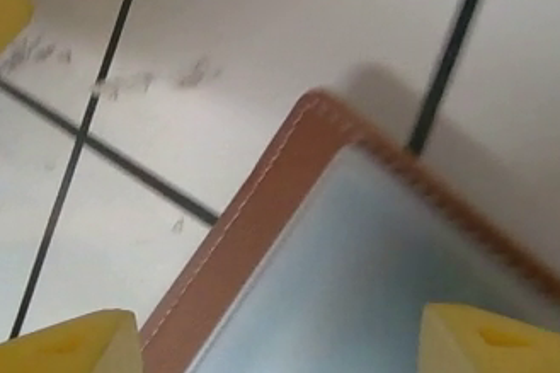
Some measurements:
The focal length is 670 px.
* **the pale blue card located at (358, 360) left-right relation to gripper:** Right.
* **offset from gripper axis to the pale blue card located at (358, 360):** Right: 0.6 in, down: 0.9 in.
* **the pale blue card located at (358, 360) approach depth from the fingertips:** 0.7 in.
